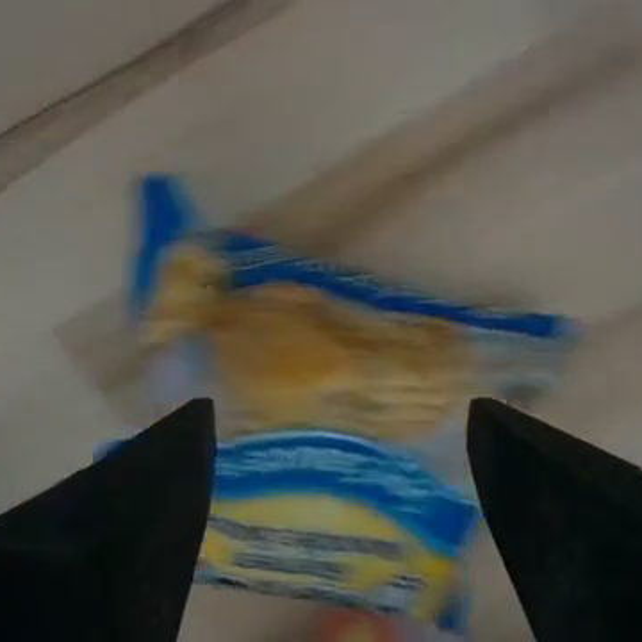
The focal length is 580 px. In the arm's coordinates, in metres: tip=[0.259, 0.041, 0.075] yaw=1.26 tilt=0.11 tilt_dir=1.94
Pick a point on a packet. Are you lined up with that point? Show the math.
Packet: at (329, 364)
Where the gripper would land: (318, 347)
Offset right in the picture ≈ 0.002 m
Offset up in the picture ≈ -0.004 m
Picture right, in the arm's axes = (cos(yaw), sin(yaw)) = (cos(1.26), sin(1.26)) = (0.306, 0.952)
Picture up, in the arm's axes = (-sin(yaw), cos(yaw)) = (-0.952, 0.306)
Move = offset right × picture right + offset up × picture up = 0.002 × (0.306, 0.952) + (-0.004) × (-0.952, 0.306) = (0.004, 0.001) m
New position = tip + move = (0.259, 0.041) + (0.004, 0.001) = (0.263, 0.042) m
Distance to move = √(0.004² + 0.001²) = 0.004 m
Lined up (within 0.02 m)? 0.004 < 0.02, so yes
